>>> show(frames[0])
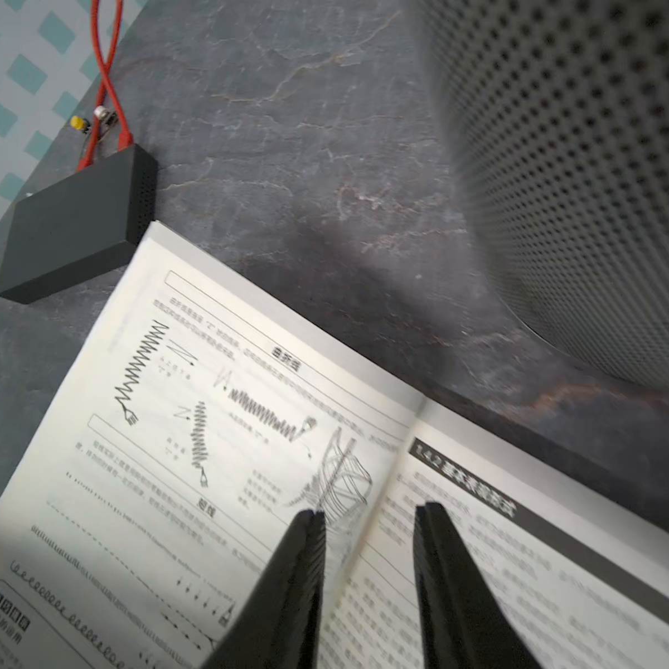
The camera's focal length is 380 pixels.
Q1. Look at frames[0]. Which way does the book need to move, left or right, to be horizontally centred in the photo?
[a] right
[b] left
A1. a

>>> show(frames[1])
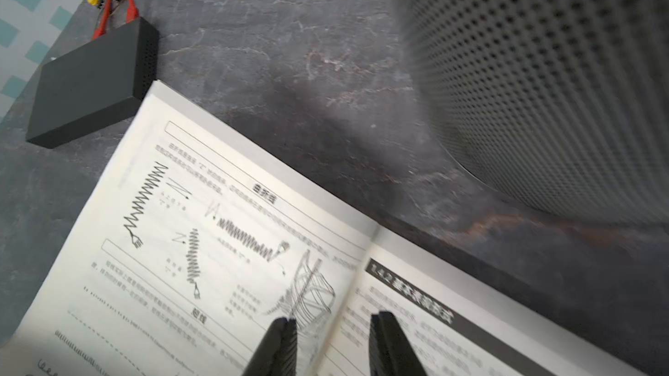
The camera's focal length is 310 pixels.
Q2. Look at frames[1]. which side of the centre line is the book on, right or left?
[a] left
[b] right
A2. a

